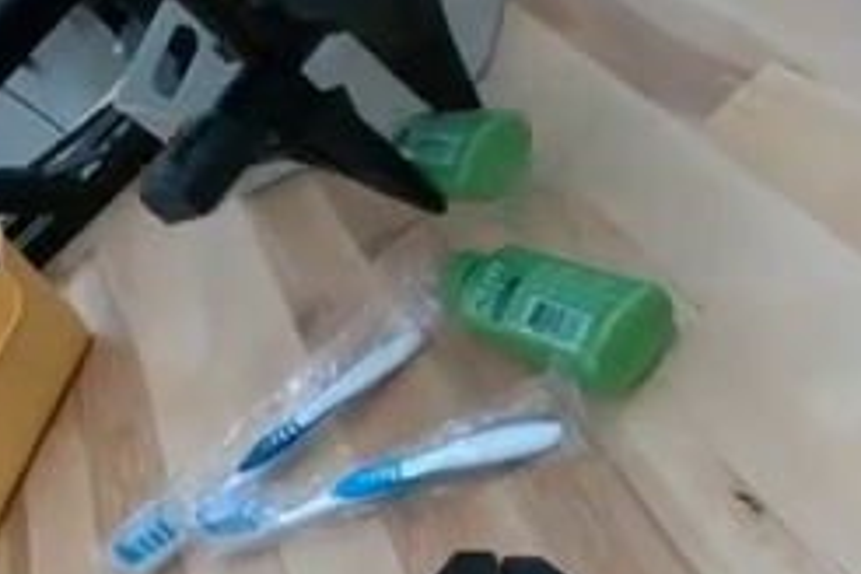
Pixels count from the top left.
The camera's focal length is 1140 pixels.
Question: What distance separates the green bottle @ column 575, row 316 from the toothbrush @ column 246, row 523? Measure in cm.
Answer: 15.9 centimetres.

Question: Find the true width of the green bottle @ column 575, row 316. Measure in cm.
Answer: 3.7 centimetres.

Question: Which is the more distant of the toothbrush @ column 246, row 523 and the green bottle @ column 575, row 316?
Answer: The toothbrush.

